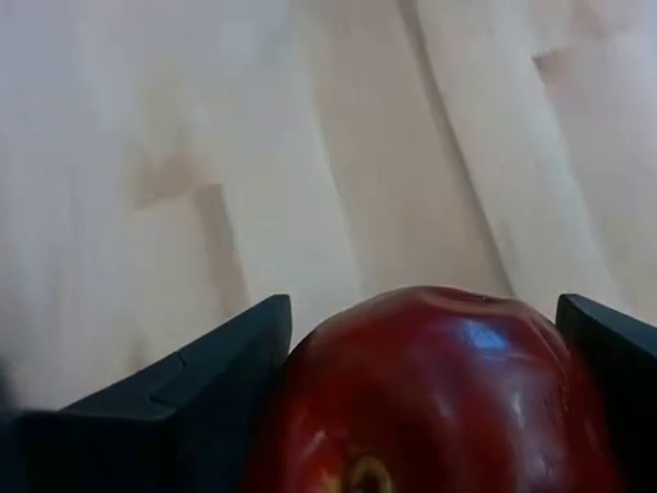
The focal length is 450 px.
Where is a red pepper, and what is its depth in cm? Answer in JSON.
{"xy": [437, 399], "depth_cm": 6.9}
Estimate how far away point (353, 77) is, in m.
0.181
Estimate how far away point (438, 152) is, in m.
0.174
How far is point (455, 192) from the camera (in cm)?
17.2
